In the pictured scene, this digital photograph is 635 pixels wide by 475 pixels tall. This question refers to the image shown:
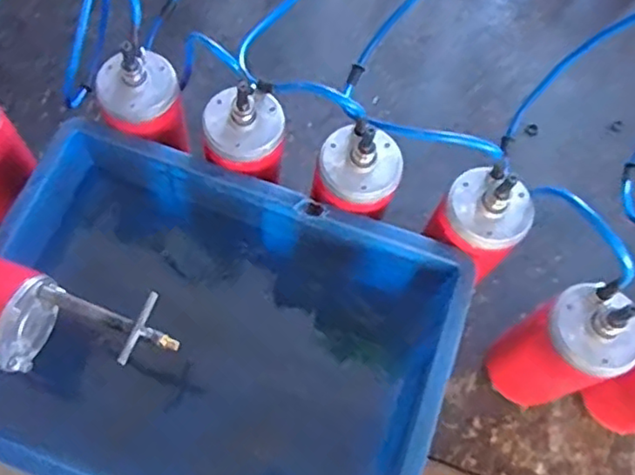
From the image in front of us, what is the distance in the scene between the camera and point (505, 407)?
0.652m

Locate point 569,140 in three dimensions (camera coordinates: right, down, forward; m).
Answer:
(0.300, -0.116, 0.780)

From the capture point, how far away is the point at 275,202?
566mm

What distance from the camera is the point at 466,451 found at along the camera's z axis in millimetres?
632

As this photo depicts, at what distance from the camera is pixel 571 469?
63.4 cm

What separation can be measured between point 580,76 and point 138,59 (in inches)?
21.56

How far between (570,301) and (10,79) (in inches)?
26.52

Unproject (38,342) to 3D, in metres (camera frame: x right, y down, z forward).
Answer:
(-0.222, 0.084, 0.480)

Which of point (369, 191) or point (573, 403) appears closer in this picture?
point (369, 191)

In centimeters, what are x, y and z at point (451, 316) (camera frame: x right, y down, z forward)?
(11.2, 6.7, 53.8)

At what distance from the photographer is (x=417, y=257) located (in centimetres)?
56.2

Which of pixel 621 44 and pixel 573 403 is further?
pixel 621 44

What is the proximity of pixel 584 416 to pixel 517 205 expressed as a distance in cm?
25.8

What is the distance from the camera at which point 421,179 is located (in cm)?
73.6

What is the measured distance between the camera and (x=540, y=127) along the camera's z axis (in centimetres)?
78.2

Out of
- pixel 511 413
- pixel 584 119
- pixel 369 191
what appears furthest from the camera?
pixel 584 119

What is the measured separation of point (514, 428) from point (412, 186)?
282 mm

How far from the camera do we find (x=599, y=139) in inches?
30.82

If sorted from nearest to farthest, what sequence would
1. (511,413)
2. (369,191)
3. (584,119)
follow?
(369,191)
(511,413)
(584,119)

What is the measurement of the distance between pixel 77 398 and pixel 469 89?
0.591 metres

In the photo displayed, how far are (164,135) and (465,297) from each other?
321 millimetres

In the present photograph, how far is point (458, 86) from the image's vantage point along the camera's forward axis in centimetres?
80.0

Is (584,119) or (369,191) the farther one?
(584,119)
